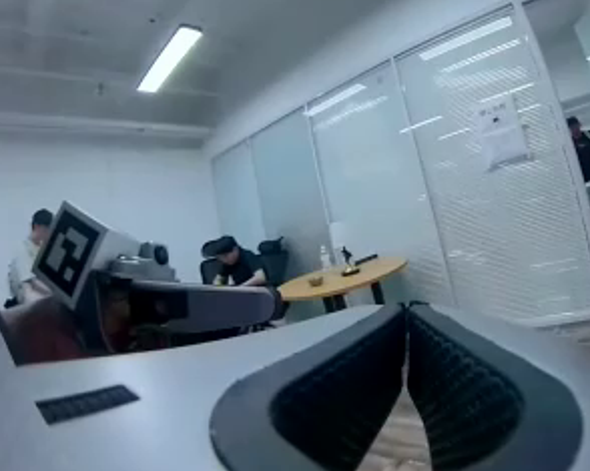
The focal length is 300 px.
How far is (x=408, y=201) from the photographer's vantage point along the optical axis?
2.322m

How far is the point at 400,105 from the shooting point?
217.2cm

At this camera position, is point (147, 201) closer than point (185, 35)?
No

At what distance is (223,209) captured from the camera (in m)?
4.552

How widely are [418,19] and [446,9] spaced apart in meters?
0.257

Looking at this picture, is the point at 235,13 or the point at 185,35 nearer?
the point at 185,35

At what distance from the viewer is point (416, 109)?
2076 millimetres

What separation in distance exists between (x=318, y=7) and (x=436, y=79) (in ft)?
5.455

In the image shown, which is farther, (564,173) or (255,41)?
(255,41)

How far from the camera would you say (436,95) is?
192.0cm

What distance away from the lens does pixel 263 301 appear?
0.797ft

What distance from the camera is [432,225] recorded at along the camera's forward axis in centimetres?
220.9

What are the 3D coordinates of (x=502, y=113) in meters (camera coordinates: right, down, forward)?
(1.367, -0.788, 1.586)

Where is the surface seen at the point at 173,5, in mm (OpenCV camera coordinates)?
(-1496, -2292, 2773)

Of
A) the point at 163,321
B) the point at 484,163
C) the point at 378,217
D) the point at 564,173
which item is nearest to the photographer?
the point at 163,321

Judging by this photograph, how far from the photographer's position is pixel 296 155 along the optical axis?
3201 millimetres

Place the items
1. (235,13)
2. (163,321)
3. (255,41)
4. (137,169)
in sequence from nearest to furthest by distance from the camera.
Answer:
1. (163,321)
2. (235,13)
3. (255,41)
4. (137,169)

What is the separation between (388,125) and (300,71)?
4.222ft

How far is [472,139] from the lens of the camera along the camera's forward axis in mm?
1801

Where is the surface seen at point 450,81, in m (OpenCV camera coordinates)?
(1.092, -1.116, 1.808)

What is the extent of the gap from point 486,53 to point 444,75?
366 millimetres

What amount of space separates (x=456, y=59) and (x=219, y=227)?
155.48 inches

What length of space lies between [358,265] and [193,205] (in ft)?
10.070
